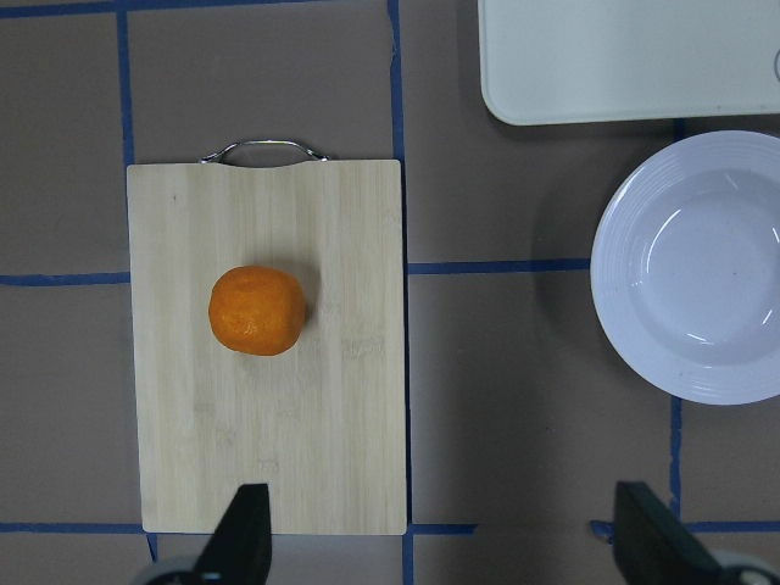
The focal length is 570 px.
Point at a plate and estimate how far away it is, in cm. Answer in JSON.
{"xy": [686, 256], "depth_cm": 48.5}
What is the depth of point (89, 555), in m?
0.53
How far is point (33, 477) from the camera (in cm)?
52.6
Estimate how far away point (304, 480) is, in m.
0.50
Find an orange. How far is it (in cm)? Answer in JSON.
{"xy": [258, 304], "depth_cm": 42.7}
